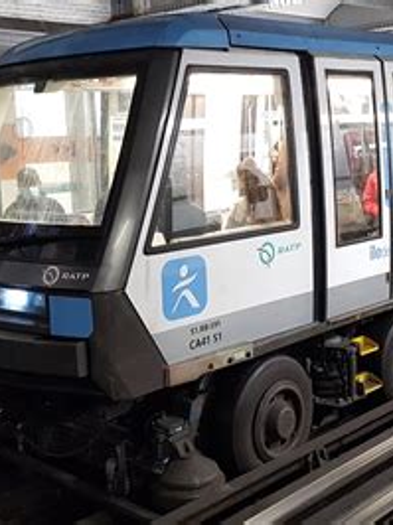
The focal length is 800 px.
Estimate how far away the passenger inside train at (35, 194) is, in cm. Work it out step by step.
Edge pixels: (3, 214), (66, 214)
Real size: about 32.9 cm
Size in the image = 66 - 3 = 63 px
Depth = focal length * real size / size in the image = 800 * 32.9 / 63 = 417.8 cm
